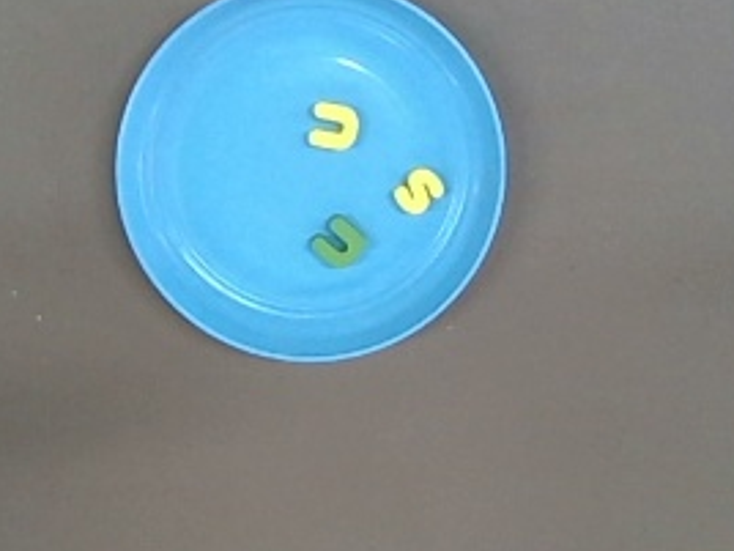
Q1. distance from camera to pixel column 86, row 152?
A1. Somewhere near 54.8 cm.

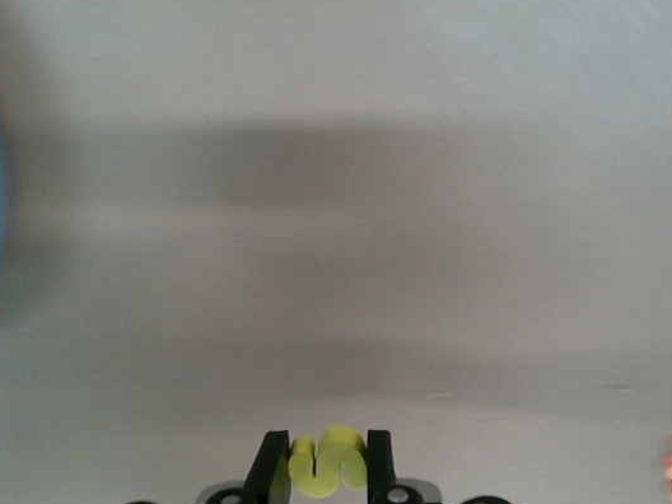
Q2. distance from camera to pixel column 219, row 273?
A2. Somewhere near 21.7 cm.

